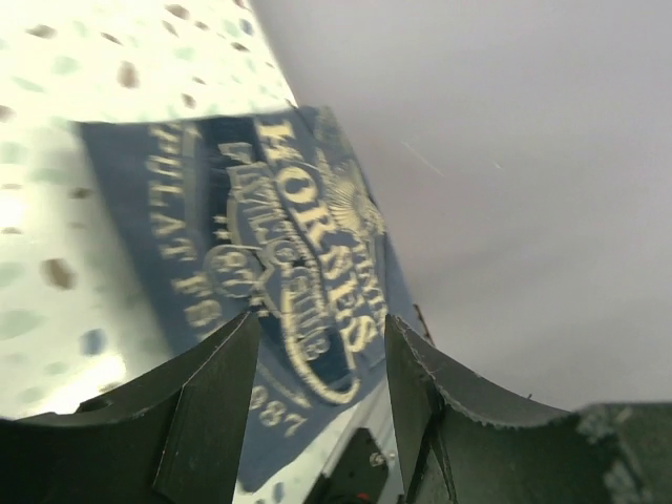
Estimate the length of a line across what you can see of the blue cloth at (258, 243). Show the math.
Physical size ≈ 23.5 cm
Endpoints: (203, 119), (335, 415)
Apparent size = √((335 − 203)² + (415 − 119)²) = 324 px
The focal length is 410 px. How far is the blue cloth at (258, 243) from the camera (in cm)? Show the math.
Depth = focal length × physical size / apparent size = 410 × 23.5 / 324 = 29.7 cm
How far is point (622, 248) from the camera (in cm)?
41.2
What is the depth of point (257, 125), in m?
0.323
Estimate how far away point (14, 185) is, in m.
0.230
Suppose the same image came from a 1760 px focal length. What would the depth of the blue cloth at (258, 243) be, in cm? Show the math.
Depth = focal length × physical size / apparent size = 1760 × 23.5 / 324 = 127.7 cm
